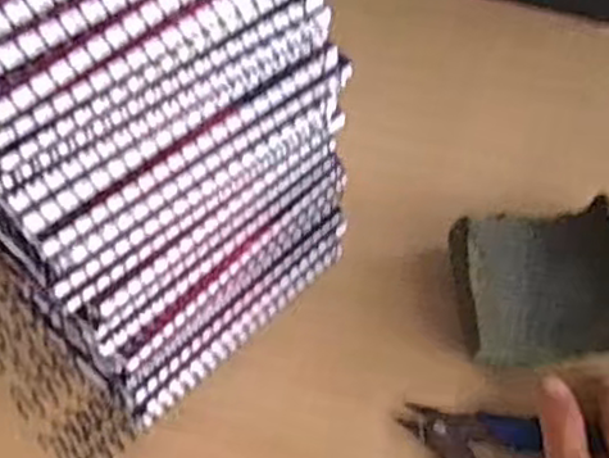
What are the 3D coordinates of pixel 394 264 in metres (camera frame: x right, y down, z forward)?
(0.046, 0.018, 0.458)

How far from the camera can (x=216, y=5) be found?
269 mm

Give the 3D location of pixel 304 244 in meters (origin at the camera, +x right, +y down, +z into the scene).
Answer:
(0.000, 0.007, 0.418)

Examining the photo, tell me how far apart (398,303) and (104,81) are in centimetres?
22.4

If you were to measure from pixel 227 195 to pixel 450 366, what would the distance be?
5.48 inches

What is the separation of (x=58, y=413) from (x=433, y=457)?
15.5cm

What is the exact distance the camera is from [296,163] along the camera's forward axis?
36.7cm

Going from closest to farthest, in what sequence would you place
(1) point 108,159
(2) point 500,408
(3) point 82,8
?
(3) point 82,8 < (1) point 108,159 < (2) point 500,408

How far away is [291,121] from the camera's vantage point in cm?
33.9

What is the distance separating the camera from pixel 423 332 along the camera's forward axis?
0.428 m

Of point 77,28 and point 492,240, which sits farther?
point 492,240

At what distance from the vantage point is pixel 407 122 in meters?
0.500

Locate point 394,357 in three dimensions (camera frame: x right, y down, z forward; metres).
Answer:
(0.042, 0.059, 0.420)

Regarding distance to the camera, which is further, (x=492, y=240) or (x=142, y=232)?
(x=492, y=240)

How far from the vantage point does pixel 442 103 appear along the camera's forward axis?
0.505 m

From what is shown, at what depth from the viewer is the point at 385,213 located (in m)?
0.478

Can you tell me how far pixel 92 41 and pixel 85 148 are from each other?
43 millimetres

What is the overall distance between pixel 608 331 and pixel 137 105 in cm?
23.2

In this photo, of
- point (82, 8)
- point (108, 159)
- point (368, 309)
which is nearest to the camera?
point (82, 8)

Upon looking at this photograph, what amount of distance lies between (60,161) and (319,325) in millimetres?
193

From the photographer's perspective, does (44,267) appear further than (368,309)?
No

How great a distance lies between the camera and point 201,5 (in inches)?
10.48

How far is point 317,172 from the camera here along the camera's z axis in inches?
15.24
